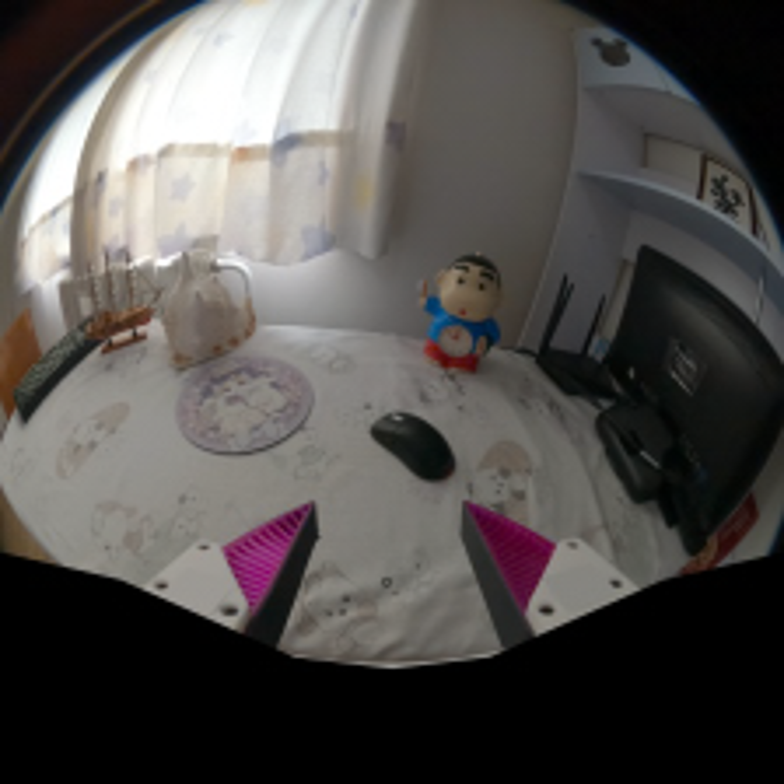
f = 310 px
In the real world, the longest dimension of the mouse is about 11.8 centimetres.
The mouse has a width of 6.0 centimetres.
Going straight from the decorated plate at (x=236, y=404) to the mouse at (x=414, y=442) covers 26.9 centimetres.
